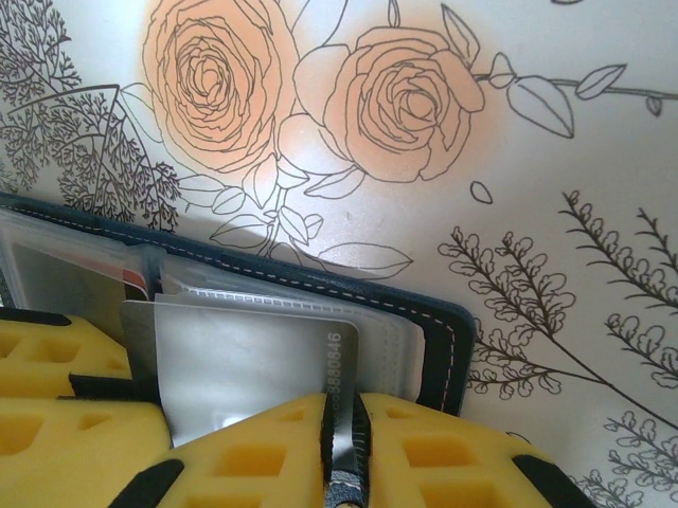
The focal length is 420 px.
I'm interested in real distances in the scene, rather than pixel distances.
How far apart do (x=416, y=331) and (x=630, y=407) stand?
39mm

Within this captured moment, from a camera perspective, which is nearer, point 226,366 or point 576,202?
point 576,202

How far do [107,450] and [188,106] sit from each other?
0.245 ft

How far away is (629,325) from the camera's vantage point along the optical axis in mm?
67

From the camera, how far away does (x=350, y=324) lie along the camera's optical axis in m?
0.085

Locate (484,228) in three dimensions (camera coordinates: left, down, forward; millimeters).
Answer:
(-25, -4, 72)

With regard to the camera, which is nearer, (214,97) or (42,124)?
(214,97)

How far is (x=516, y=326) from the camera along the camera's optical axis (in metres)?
0.076

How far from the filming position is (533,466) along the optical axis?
5.9cm

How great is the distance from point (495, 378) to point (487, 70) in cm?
5.6

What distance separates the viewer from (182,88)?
0.295 feet

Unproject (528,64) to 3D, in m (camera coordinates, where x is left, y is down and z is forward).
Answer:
(-0.028, -0.028, 0.061)

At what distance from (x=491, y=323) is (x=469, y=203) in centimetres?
2.3

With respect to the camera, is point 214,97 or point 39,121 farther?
point 39,121

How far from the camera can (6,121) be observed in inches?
4.79

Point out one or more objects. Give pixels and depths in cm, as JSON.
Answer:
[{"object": "silver numbered card", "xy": [254, 365], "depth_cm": 9.2}]

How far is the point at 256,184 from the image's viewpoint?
9.0 centimetres

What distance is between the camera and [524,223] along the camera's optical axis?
0.069 m
